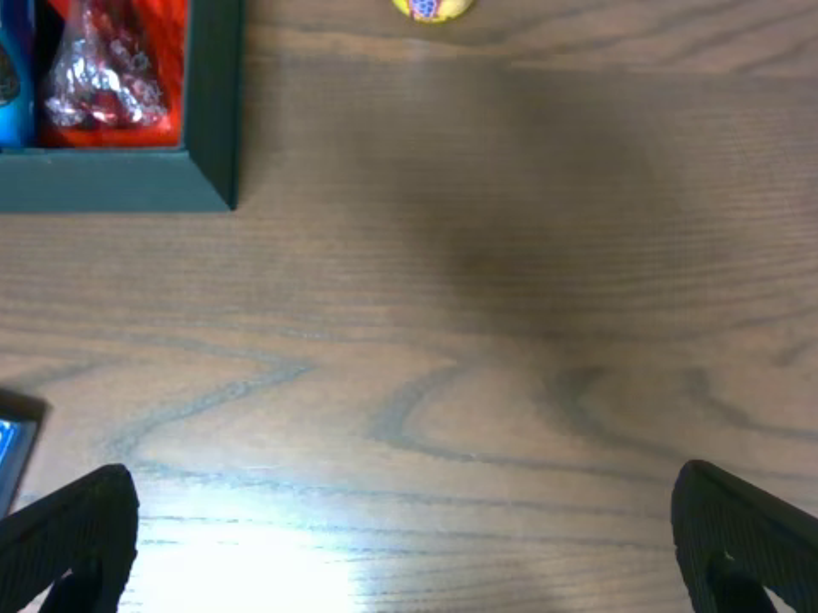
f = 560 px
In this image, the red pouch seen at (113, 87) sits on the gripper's left.
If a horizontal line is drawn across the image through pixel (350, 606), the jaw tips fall above it.
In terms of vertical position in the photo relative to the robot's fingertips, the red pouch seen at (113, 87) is further up.
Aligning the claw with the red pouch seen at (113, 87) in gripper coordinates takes 0.143 metres to the left and 0.056 metres up.
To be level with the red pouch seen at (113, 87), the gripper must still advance 0.221 metres.
